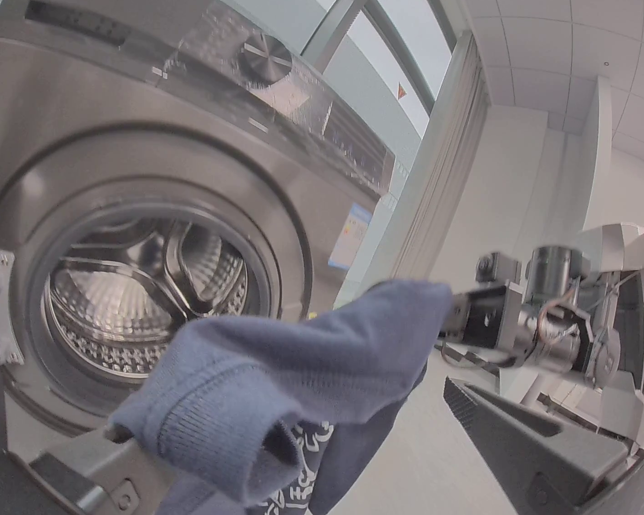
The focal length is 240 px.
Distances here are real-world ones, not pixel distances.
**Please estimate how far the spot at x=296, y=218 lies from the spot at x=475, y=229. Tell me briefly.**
The distance is about 239 centimeters.

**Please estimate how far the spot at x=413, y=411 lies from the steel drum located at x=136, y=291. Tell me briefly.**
The distance is about 126 centimeters.

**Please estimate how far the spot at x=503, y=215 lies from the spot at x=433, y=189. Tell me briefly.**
The distance is about 97 centimeters.

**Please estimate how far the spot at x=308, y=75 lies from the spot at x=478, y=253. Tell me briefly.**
The distance is about 238 centimeters.

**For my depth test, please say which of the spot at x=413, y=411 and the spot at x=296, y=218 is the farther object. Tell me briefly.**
It would be the spot at x=413, y=411.

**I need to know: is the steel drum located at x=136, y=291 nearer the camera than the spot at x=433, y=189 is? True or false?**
True.

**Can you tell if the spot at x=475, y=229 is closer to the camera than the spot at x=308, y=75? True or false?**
False.

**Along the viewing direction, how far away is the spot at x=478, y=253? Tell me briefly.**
I'd estimate 205 centimeters.

